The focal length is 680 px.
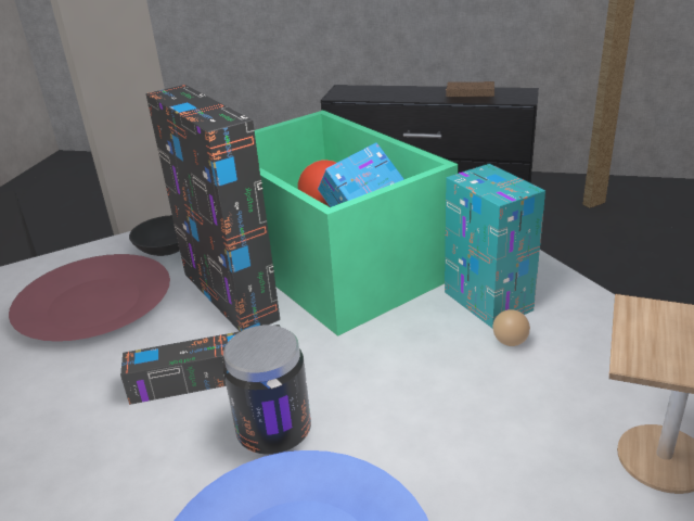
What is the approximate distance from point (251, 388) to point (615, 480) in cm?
34.9

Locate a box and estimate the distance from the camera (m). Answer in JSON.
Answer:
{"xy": [217, 202], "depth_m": 0.769}

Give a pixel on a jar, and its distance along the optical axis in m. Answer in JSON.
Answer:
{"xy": [267, 389], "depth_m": 0.635}

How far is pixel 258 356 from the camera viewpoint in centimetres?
64.5

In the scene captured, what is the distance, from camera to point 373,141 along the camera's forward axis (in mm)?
966

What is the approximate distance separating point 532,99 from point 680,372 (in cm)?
150.2

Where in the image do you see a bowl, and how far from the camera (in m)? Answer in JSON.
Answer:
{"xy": [155, 237], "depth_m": 1.086}

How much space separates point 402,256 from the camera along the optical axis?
2.823 feet

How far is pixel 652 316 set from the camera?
0.610 metres

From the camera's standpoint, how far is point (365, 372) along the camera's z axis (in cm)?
78.4

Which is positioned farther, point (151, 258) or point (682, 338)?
point (151, 258)

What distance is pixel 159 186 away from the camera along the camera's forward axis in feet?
7.675

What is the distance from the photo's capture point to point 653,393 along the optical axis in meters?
0.726

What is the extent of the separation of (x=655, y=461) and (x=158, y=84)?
1944 mm

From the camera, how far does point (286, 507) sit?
62.3 cm

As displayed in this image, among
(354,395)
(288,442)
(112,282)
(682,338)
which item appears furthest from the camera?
(112,282)

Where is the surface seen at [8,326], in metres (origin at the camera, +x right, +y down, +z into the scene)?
(-0.453, 0.088, 0.910)

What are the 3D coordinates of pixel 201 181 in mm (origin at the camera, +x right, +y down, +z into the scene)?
(-170, -92, 792)

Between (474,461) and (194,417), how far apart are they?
0.300 metres

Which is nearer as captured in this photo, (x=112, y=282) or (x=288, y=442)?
(x=288, y=442)
